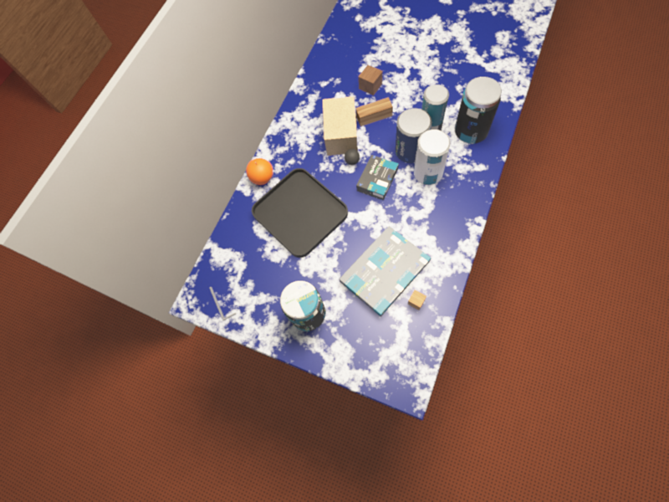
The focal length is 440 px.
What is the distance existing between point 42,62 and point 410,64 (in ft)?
5.906

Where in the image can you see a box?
(339, 125)

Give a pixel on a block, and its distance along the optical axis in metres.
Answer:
(370, 79), 1.076 metres

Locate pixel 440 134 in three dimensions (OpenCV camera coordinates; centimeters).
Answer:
(21.9, -24.1, 90.7)

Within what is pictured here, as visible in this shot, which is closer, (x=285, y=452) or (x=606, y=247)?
(x=285, y=452)

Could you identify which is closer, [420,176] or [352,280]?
[352,280]

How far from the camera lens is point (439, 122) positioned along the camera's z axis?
985mm

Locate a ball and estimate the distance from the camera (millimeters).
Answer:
[352, 156], 1010 millimeters

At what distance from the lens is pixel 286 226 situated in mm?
994

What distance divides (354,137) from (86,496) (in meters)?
1.523

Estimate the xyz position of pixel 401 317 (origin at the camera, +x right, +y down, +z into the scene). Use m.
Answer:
(0.137, 0.136, 0.896)

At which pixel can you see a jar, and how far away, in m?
(303,305), 0.807 m

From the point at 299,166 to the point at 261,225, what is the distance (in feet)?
0.575

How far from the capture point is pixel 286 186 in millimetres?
1033

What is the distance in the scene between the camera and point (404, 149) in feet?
3.221

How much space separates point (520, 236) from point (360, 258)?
104.8 cm

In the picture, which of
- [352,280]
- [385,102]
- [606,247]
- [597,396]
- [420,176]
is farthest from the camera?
[606,247]

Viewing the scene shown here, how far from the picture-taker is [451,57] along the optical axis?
44.65 inches

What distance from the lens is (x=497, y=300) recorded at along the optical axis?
164.0 cm

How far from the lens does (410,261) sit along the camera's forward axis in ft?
3.003

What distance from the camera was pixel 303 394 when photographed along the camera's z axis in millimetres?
1580
